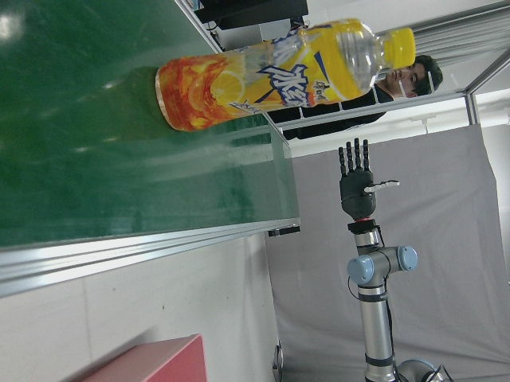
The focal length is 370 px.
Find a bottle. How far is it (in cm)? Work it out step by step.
Position in the image: (330, 63)
Opposite edges: (279, 39), (293, 106)
Size in pixels = √((293 − 279)² + (106 − 39)²) = 68 px
Actual size ≈ 5.4 cm
Distance from the camera = focal length × actual size ÷ size in pixels = 370 × 5.4 ÷ 68 = 29.4 cm
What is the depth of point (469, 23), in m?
2.241
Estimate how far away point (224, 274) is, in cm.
103.6
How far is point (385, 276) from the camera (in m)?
1.067
